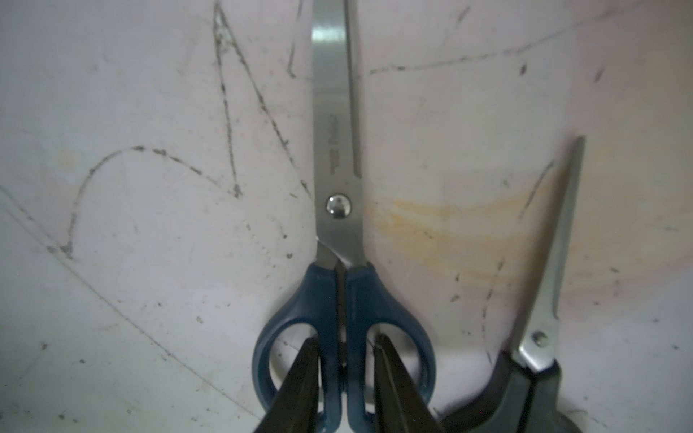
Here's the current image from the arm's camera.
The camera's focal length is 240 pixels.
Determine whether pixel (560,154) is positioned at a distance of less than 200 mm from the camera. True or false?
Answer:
true
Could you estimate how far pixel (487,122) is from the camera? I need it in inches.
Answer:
Approximately 2.8 in.
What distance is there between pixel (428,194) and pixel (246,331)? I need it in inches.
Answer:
Around 3.4 in, point to point.
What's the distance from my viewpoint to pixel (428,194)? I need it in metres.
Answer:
Its depth is about 0.077 m.
